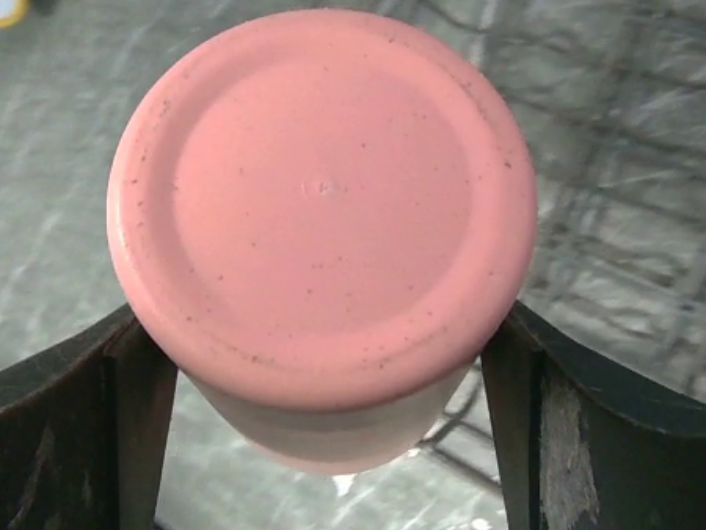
How far from the camera would you say the spot at pixel (333, 314) is? 91 millimeters
How far from the camera would you say the spot at pixel (474, 337) is? 92 millimeters
How far from the camera would you say the spot at pixel (683, 22) is? 275 millimeters
How far from the camera would you say the spot at pixel (410, 494) is? 366 millimeters
How far from the camera would you say the spot at pixel (466, 388) is? 343 millimeters
How far from the camera would you say the spot at pixel (171, 507) is? 464 millimeters
